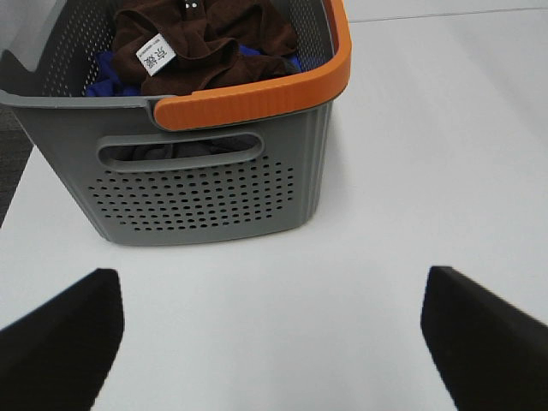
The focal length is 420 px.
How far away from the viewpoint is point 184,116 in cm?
27.8

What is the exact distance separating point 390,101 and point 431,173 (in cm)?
13.4

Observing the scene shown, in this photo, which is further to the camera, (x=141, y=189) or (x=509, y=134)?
(x=509, y=134)

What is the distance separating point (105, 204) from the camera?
0.363 metres

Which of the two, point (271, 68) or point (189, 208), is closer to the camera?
point (189, 208)

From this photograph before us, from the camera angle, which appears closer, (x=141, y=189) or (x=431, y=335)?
(x=431, y=335)

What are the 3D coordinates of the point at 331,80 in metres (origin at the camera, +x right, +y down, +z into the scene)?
(0.040, -0.072, 0.287)

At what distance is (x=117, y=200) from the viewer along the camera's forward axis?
0.359 meters

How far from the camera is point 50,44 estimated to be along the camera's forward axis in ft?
1.317

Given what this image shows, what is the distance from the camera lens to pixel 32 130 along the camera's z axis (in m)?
0.296

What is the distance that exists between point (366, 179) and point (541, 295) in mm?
198

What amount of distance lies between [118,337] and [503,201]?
443mm

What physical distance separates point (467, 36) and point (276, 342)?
1.864 feet

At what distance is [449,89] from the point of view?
582 millimetres

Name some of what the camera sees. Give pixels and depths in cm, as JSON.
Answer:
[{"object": "dark brown towel", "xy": [206, 44], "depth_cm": 43.3}, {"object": "blue cloth", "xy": [108, 74], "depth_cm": 48.2}]

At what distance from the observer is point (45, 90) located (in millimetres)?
378

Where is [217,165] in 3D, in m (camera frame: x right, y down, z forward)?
(-0.042, -0.016, 0.326)

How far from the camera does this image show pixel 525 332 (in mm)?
84
